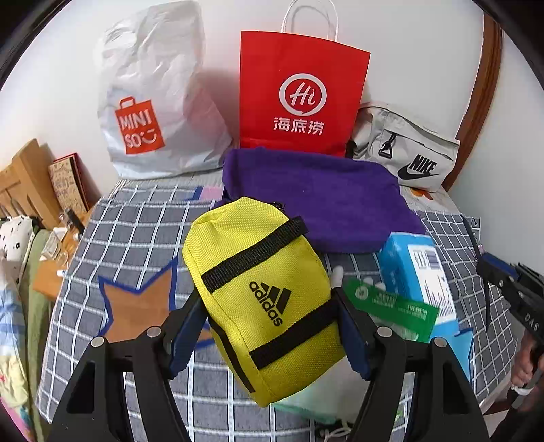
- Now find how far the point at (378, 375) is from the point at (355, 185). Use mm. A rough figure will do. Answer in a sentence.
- The vector from the point at (355, 185) to the point at (378, 375) has a length of 404 millimetres.
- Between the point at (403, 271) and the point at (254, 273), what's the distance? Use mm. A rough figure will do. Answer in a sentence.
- As the crow flies, the point at (403, 271) to the point at (254, 273) is 213 millimetres.
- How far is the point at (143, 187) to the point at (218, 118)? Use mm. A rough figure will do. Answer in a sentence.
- As the crow flies, the point at (143, 187) to the point at (218, 118) is 189 millimetres.
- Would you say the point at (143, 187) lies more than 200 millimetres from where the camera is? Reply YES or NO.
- YES
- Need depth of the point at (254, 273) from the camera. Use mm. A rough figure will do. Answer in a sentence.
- Judging by eye, the point at (254, 273) is 103 millimetres from the camera.
